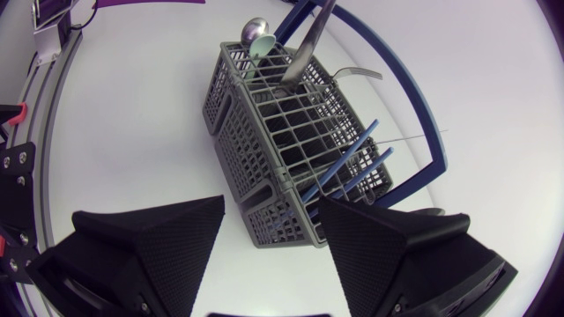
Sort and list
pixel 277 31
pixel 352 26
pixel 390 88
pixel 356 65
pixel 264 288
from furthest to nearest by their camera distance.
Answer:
pixel 356 65 → pixel 390 88 → pixel 277 31 → pixel 264 288 → pixel 352 26

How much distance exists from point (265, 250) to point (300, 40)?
1.924 ft

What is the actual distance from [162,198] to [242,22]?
1.612 feet

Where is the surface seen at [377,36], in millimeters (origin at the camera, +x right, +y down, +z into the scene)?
(85, -91, 129)

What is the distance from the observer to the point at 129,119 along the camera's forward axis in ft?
0.721

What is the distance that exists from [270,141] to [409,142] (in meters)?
0.654

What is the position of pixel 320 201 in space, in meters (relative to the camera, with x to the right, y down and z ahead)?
(0.027, 0.031, 0.111)

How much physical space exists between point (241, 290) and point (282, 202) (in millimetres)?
133

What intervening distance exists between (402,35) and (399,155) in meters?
0.430

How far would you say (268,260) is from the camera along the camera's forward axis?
0.222 meters

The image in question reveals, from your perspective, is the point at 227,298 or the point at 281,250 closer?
the point at 227,298

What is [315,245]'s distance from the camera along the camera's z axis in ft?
0.454

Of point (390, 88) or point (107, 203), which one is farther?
point (390, 88)

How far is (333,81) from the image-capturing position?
0.848 feet

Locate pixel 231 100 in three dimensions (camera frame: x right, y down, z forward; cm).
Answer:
(-4.4, -5.0, 20.2)

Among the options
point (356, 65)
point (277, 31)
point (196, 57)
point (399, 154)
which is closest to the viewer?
point (277, 31)

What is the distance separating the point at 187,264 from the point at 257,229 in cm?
15.1

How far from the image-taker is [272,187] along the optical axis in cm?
16.7

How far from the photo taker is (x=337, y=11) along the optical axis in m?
0.149

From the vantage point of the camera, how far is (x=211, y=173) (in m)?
0.245

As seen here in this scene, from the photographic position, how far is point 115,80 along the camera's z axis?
230mm

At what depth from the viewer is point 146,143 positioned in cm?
22.0

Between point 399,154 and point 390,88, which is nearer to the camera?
point 399,154
